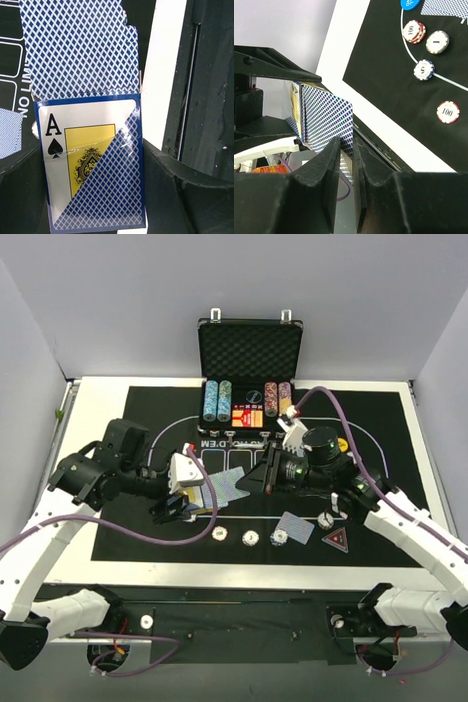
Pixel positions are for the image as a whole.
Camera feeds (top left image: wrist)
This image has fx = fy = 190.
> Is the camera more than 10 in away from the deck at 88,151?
no
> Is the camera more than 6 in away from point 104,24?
no
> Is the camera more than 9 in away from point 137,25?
yes
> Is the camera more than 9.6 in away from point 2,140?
yes
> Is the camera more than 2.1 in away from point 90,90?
yes
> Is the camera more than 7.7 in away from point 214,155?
yes
